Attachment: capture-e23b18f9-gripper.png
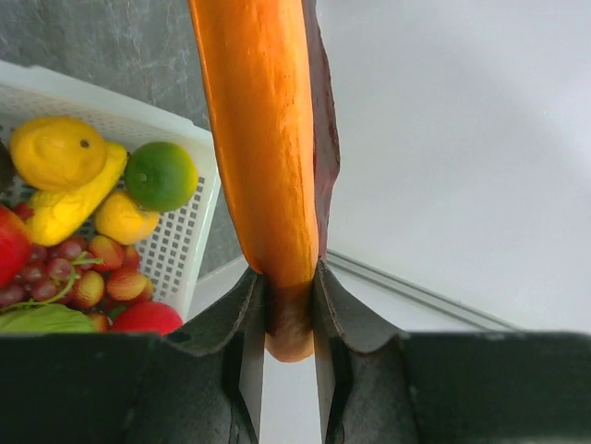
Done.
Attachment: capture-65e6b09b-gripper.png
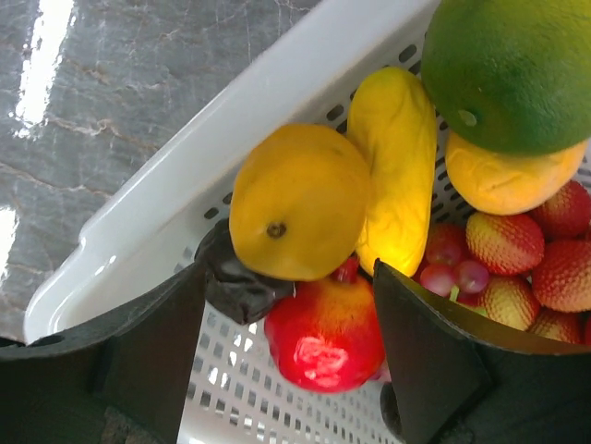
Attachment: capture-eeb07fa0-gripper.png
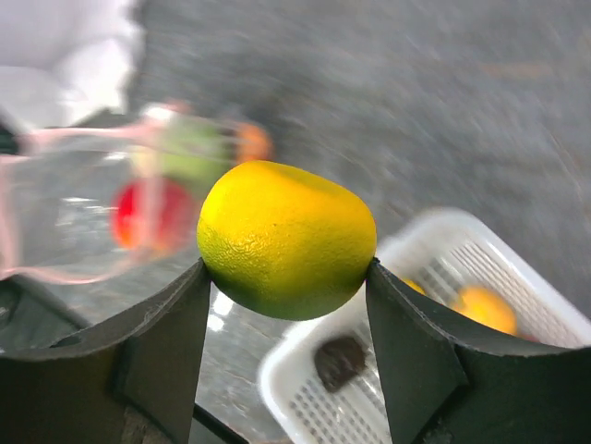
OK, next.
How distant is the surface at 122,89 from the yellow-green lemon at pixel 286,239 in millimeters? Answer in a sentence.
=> It's about 509 mm.
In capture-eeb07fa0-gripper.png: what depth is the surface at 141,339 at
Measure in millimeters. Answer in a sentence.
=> It's 78 mm away.
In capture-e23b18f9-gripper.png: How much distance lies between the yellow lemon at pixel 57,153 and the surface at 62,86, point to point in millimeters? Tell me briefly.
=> Somewhere around 50 mm.
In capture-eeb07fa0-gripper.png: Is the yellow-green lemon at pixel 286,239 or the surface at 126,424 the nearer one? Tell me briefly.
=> Going with the surface at 126,424.
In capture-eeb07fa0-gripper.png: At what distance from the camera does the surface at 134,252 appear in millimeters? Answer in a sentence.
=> That's 267 mm.
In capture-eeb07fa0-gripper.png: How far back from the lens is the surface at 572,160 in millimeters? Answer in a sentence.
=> The camera is 376 mm from the surface at 572,160.
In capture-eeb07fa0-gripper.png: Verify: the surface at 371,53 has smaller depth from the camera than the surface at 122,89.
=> Yep.
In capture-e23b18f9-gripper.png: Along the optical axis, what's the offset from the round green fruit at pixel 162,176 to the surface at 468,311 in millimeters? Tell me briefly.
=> About 296 mm further away.
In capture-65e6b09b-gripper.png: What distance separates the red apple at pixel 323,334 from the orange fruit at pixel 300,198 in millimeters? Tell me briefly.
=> Around 96 mm.
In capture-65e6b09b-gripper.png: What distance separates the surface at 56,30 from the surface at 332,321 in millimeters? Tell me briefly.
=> roughly 198 mm
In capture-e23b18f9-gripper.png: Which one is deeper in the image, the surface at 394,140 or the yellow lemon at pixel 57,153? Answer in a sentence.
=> It's the surface at 394,140.
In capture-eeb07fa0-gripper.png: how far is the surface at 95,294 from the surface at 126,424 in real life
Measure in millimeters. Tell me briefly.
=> Roughly 548 mm in a straight line.
